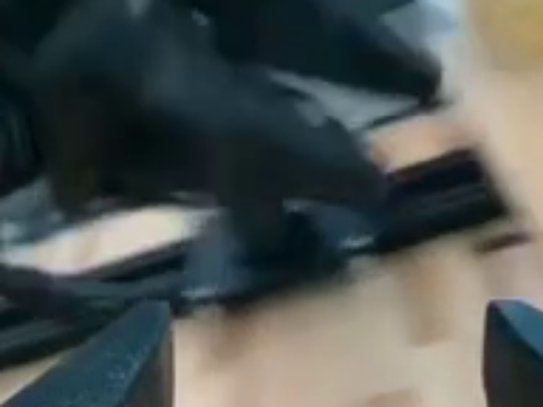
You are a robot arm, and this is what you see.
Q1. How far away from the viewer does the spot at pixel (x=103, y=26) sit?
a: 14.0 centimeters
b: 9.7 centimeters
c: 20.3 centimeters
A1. c

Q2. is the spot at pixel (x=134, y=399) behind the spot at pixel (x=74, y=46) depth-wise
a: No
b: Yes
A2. a

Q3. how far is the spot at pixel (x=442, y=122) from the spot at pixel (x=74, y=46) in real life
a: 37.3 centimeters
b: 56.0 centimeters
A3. b

